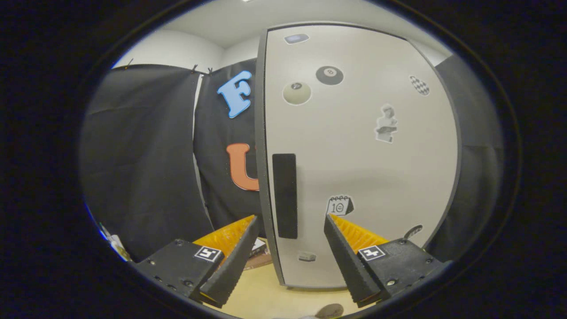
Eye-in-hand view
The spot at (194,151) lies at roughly 98.2 cm from the camera.
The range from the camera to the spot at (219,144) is 92.3 cm.
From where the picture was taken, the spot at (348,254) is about 7.2 cm away.
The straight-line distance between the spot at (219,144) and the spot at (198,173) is 34.0 cm.
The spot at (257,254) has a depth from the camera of 52.5 cm.
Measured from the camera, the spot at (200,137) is 95.7 cm away.
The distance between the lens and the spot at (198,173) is 98.0 cm.
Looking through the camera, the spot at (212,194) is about 96.8 cm away.
